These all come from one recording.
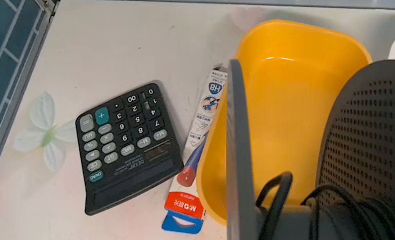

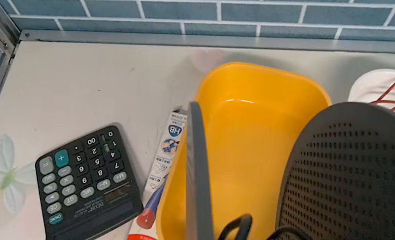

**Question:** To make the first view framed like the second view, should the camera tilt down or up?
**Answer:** Up

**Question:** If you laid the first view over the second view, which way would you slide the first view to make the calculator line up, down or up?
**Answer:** Down

